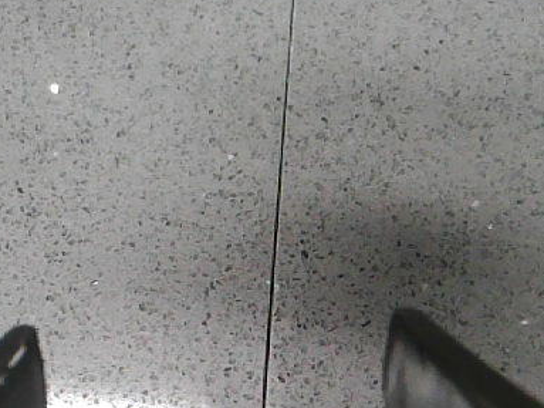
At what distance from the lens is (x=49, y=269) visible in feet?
1.009

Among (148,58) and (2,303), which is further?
(148,58)

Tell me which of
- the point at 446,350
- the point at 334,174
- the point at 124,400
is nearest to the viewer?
the point at 446,350

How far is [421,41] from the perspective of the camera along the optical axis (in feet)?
1.101

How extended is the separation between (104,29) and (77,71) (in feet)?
0.080

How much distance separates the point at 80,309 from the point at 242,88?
125 mm

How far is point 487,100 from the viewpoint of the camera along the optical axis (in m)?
0.334

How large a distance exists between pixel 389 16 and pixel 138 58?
0.121m

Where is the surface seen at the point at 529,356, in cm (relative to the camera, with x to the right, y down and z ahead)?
(11.0, 6.5, 31.9)

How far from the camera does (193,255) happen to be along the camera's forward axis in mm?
314

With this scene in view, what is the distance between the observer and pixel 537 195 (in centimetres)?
32.9

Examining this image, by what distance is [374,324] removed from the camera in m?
0.316

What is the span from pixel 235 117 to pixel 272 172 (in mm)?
31

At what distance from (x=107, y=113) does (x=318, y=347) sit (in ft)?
0.469

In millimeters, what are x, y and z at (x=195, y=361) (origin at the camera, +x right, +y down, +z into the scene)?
(-34, 69, 308)

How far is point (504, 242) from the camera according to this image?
0.325 meters

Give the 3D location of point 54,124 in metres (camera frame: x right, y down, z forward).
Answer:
(-0.101, -0.037, 0.317)

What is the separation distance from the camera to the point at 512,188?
0.329m

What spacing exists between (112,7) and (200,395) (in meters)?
0.184

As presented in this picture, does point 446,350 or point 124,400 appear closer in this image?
point 446,350

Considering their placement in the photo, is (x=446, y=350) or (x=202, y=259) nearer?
(x=446, y=350)

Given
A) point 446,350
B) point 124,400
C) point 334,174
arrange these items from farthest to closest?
point 334,174
point 124,400
point 446,350

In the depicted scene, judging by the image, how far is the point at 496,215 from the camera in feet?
1.071
